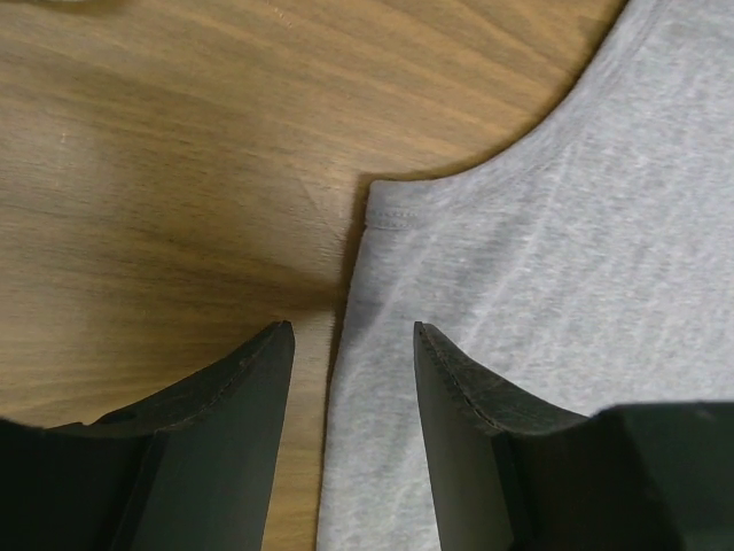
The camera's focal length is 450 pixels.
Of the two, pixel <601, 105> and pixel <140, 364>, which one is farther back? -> pixel <601, 105>
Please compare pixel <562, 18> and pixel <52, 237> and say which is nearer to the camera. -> pixel <52, 237>
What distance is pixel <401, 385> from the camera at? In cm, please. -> 18.1 centimetres
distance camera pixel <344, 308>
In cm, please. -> 16.0 centimetres
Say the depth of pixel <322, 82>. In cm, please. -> 13.5 centimetres
